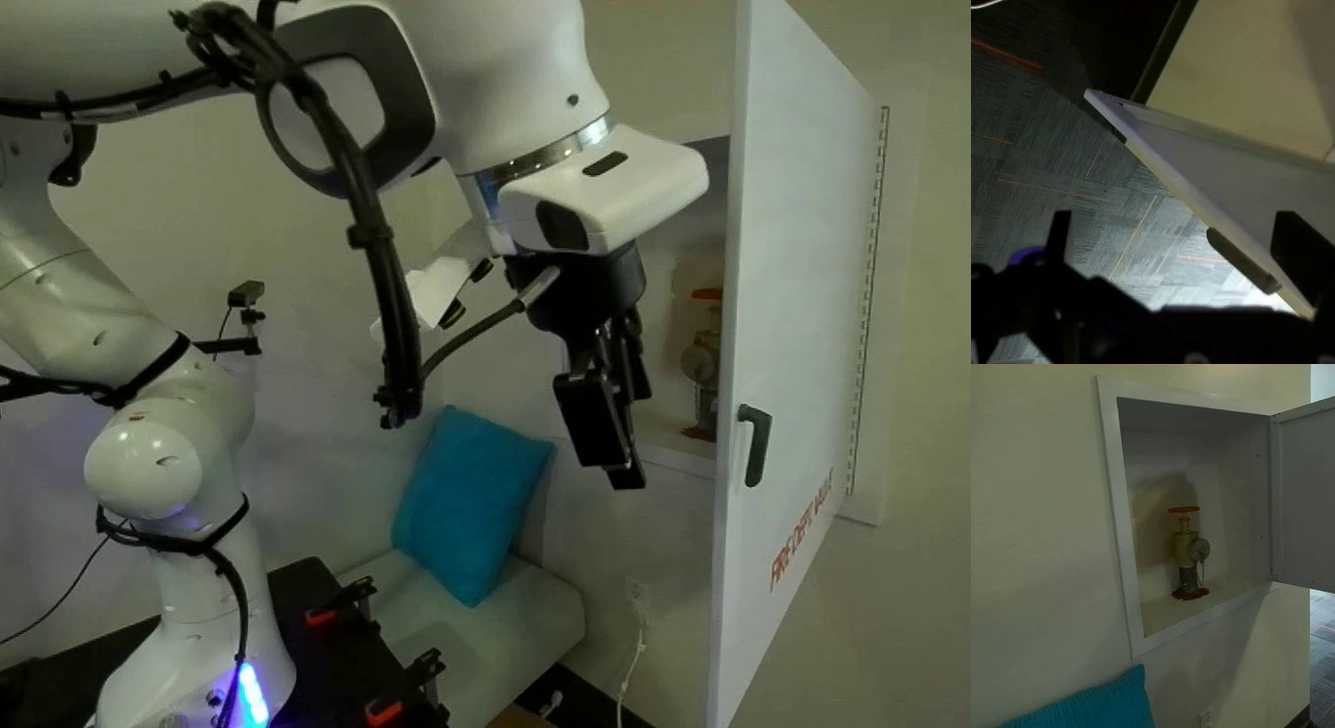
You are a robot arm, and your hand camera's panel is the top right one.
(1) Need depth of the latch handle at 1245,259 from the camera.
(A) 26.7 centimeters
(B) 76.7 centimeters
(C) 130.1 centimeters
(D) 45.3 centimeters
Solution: A
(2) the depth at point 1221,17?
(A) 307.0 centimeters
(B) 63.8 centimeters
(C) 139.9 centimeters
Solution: C
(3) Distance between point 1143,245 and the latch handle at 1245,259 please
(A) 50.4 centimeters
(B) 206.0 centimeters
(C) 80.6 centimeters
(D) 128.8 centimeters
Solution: B
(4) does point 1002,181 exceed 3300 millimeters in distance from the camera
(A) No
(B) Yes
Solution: A
